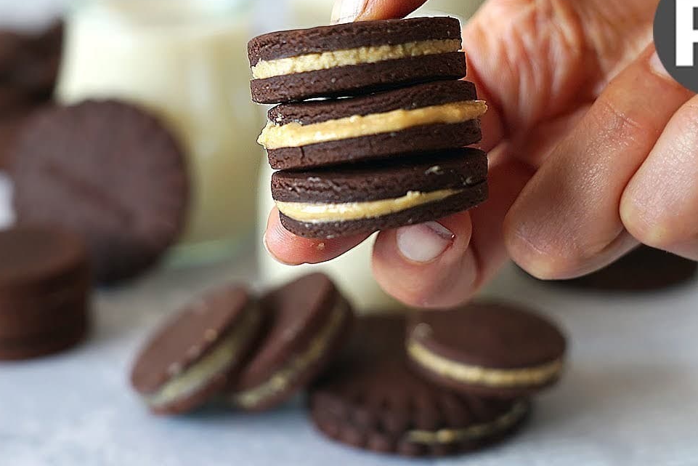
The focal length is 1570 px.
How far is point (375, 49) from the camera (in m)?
0.33
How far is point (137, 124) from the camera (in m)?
0.54
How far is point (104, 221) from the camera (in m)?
0.55
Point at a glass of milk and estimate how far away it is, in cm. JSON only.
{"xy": [179, 87], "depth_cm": 54.4}
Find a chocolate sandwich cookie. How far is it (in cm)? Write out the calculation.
Location: (373, 125)
Opposite edges: (258, 142), (485, 108)
Size in pixels = sqrt((485 - 258)**2 + (142 - 108)**2) = 230 px
Real size ~ 4.8 cm
Depth = focal length * real size / size in pixels = 1570 * 4.8 / 230 = 32.8 cm
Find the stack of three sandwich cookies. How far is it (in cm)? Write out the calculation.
Location: (369, 125)
Opposite edges: (252, 82), (486, 166)
Size in pixels = sqrt((486 - 252)**2 + (166 - 82)**2) = 249 px
Real size ~ 5.2 cm
Depth = focal length * real size / size in pixels = 1570 * 5.2 / 249 = 32.8 cm
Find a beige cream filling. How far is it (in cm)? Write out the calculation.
Location: (368, 123)
Opposite edges: (258, 140), (485, 108)
Size in pixels = sqrt((485 - 258)**2 + (140 - 108)**2) = 229 px
Real size ~ 4.8 cm
Depth = focal length * real size / size in pixels = 1570 * 4.8 / 229 = 32.9 cm
